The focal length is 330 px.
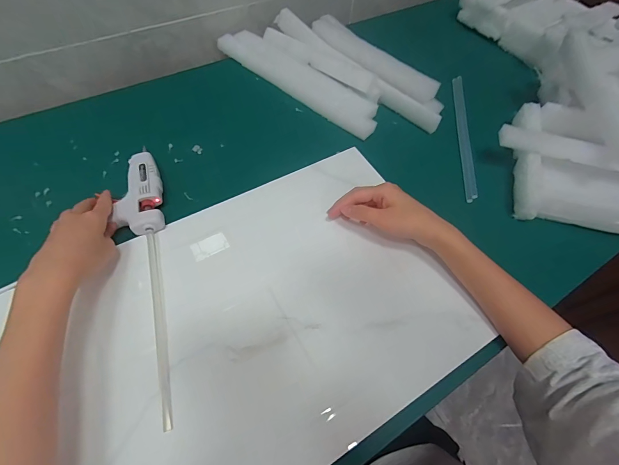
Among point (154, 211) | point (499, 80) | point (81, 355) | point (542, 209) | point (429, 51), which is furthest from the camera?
point (429, 51)

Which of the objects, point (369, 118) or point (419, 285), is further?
point (369, 118)

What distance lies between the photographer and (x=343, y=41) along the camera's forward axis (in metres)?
0.562

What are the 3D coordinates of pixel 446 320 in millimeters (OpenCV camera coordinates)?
(146, 94, 353)

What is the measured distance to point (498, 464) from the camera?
0.918 metres

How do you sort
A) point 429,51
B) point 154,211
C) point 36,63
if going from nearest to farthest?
point 154,211
point 36,63
point 429,51

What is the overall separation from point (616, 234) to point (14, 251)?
0.739 metres

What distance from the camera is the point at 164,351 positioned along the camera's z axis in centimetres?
31.8

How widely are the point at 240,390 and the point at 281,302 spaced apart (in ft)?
0.302

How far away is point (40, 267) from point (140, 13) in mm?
429

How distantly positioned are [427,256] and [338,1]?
1.859ft

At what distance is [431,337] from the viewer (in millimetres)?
343

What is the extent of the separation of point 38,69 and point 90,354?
44.9cm

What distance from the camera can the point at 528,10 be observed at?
2.082ft

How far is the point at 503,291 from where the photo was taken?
336 mm

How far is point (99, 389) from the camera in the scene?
0.984ft

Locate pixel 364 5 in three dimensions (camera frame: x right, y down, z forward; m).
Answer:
(0.117, -0.482, 0.702)

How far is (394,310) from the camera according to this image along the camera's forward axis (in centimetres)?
35.7

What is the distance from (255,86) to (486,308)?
0.458 m

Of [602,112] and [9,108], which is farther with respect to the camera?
[9,108]

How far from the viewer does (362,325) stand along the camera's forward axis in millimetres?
347

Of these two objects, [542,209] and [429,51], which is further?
[429,51]

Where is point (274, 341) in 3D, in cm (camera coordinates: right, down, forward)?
(-3.5, 11.0, 33.4)
